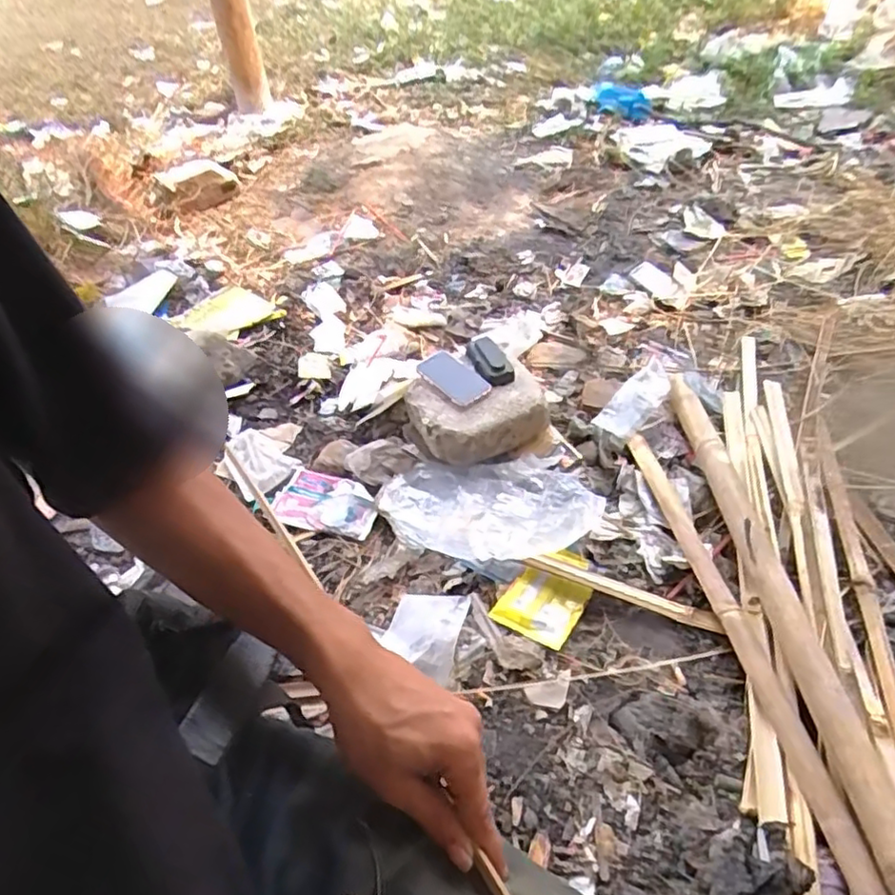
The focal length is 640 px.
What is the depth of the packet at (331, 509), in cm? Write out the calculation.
Opposite edges: (276, 493), (377, 516)
Real size across the line of sight ≈ 16.1 cm
Size in pixels = √((377 − 276)² + (516 − 493)²) = 104 px
Distance from the camera = focal length × real size / size in pixels = 640 × 16.1 / 104 = 99.1 cm
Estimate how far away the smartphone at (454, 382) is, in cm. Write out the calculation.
Opposite edges: (428, 357), (480, 399)
Real size across the line of sight ≈ 11.2 cm
Size in pixels = √((480 − 428)² + (399 − 357)²) = 67 px
Distance from the camera = focal length × real size / size in pixels = 640 × 11.2 / 67 = 107.0 cm
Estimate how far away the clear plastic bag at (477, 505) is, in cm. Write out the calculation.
Opposite edges: (378, 508), (606, 505)
Real size across the line of sight ≈ 34.4 cm
Size in pixels = √((606 − 378)² + (508 − 505)²) = 228 px
Distance from the camera = focal length × real size / size in pixels = 640 × 34.4 / 228 = 96.6 cm
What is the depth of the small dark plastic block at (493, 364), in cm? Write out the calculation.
Opposite edges: (475, 337), (505, 385)
Real size across the line of sight ≈ 9.6 cm
Size in pixels = √((505 − 475)² + (385 − 337)²) = 57 px
Distance from the camera = focal length × real size / size in pixels = 640 × 9.6 / 57 = 107.8 cm
